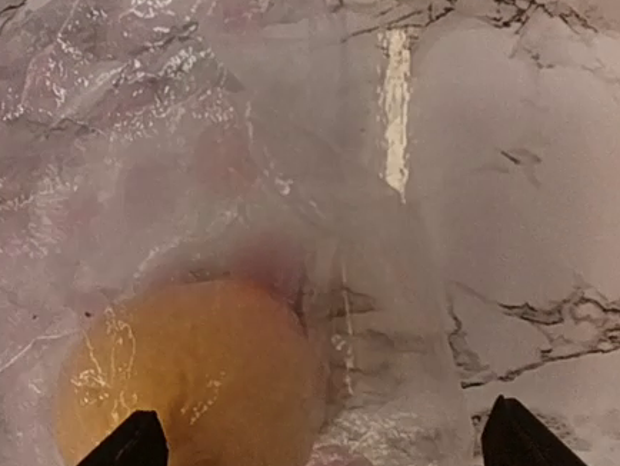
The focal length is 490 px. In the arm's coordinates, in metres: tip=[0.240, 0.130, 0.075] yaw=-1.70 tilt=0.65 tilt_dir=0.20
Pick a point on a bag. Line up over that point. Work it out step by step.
Bag: pixel (149, 139)
Going straight down, the gripper lands at: (369, 367)
Error right in the picture: about -0.085 m
Error up in the picture: about 0.084 m
Picture right, in the arm's axes = (cos(yaw), sin(yaw)) = (cos(-1.70), sin(-1.70)) = (-0.129, -0.992)
Picture up, in the arm's axes = (-sin(yaw), cos(yaw)) = (0.992, -0.129)
Move = error right * picture right + error up * picture up = -0.085 * (-0.129, -0.992) + 0.084 * (0.992, -0.129) = (0.094, 0.073) m
New position = tip + move = (0.240, 0.130) + (0.094, 0.073) = (0.334, 0.203) m
Length of the move = sqrt(0.094^2 + 0.073^2) = 0.119 m
Lined up before the move (within 0.02 m)? 0.119 >= 0.02, so no
